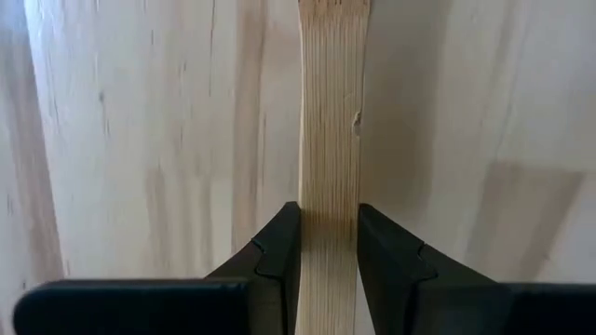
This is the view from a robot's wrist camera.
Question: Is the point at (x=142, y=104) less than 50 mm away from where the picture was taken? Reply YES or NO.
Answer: NO

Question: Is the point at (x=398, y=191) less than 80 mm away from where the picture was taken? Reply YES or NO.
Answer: NO

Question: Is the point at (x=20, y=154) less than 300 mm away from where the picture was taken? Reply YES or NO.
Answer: YES

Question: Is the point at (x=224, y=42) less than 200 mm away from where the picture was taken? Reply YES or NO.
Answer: YES

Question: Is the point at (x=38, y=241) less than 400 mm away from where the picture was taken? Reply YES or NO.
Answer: YES

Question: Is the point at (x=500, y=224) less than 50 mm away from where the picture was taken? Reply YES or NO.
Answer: NO

